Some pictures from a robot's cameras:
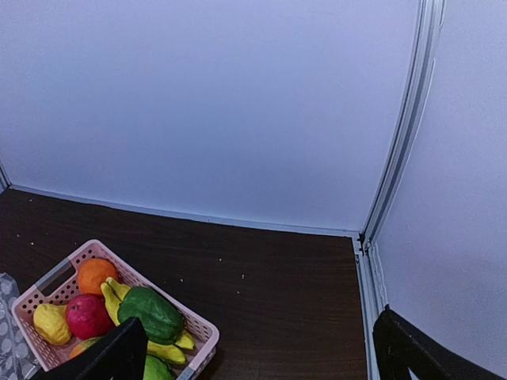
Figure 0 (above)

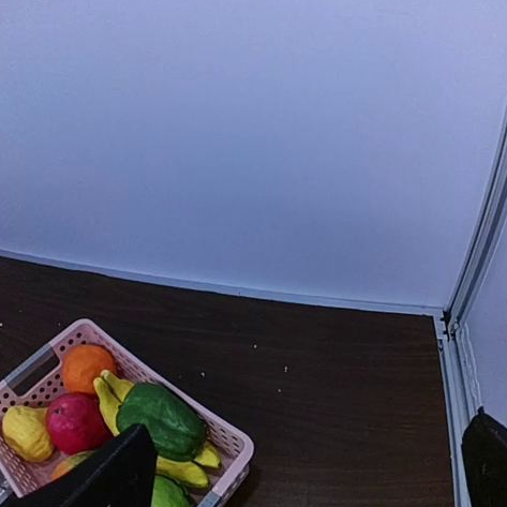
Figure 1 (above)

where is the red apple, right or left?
left
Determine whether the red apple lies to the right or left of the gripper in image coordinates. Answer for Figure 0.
left
